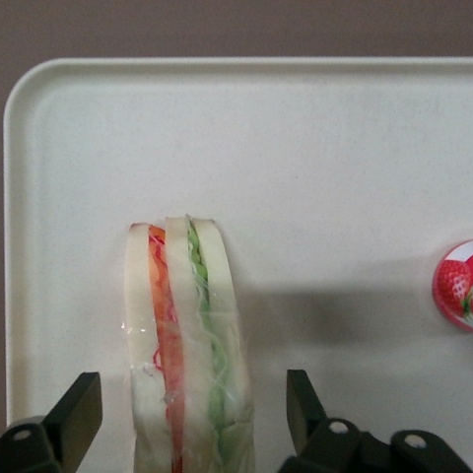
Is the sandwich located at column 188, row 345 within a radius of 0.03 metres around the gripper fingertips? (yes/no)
Yes.

